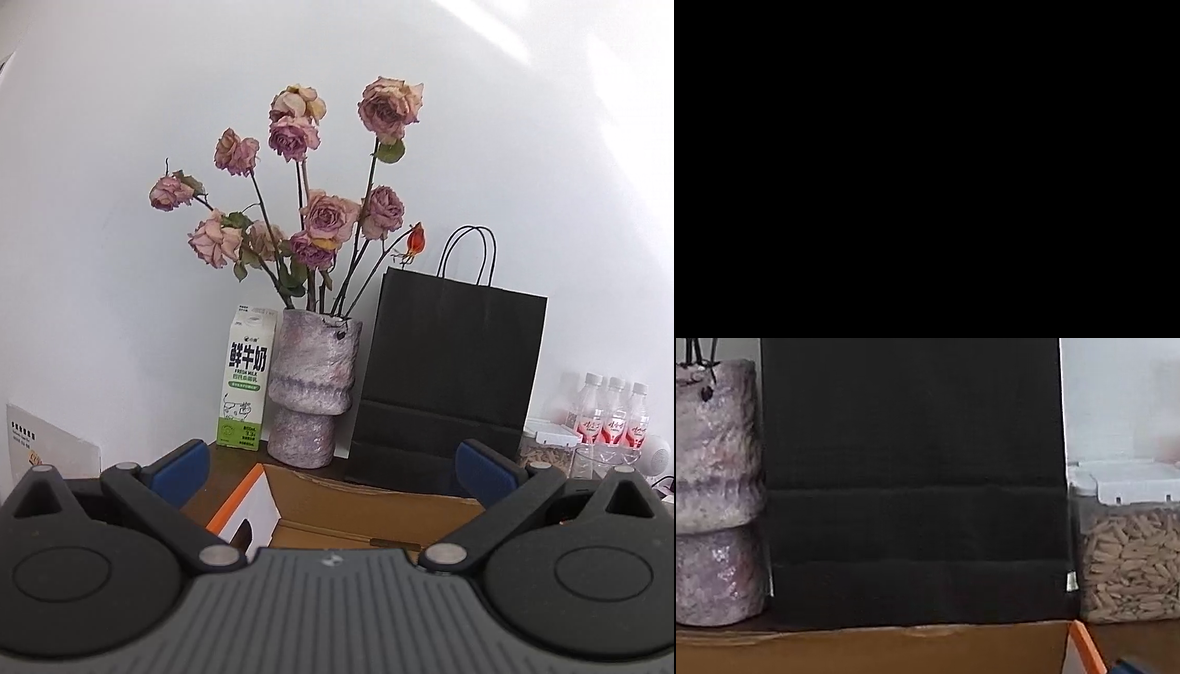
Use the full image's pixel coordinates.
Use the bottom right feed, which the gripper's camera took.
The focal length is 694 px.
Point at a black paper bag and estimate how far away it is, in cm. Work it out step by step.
Position in the image: (918, 431)
Edges: (762, 390), (1060, 380)
Size in the image = sqrt((1060 - 762)^2 + (390 - 380)^2) = 298 px
Physical size ≈ 24.4 cm
Depth = focal length * physical size / size in the image = 694 * 24.4 / 298 = 56.8 cm
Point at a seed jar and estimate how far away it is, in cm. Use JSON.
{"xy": [1131, 552], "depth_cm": 54.5}
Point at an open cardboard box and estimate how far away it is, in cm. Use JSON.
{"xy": [843, 668], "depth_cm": 42.1}
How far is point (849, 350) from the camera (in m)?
0.560
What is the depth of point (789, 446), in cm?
57.7
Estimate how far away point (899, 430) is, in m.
0.560
